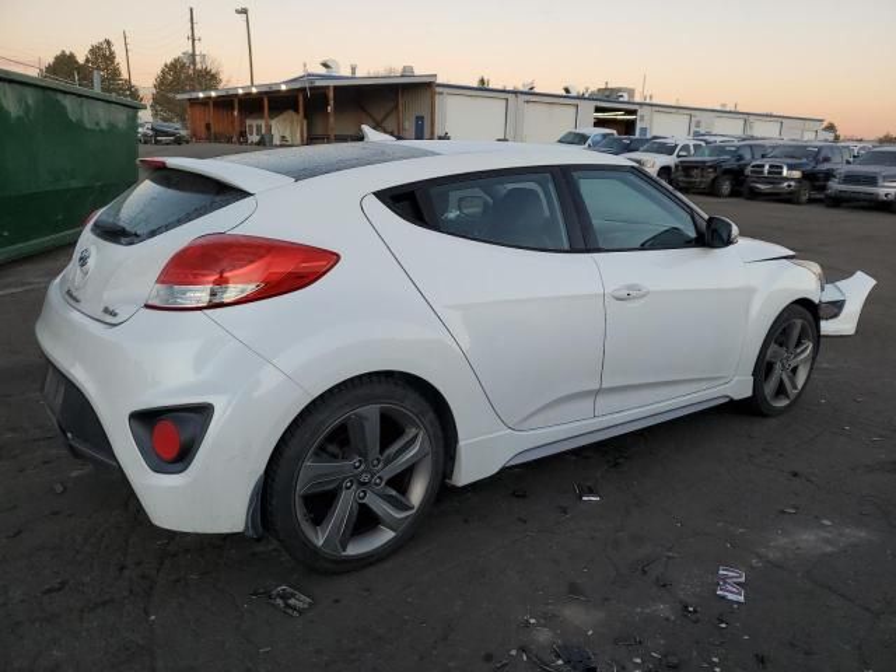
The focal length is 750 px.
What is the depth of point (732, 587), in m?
2.855
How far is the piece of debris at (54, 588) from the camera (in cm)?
271.5
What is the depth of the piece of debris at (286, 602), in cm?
270.8
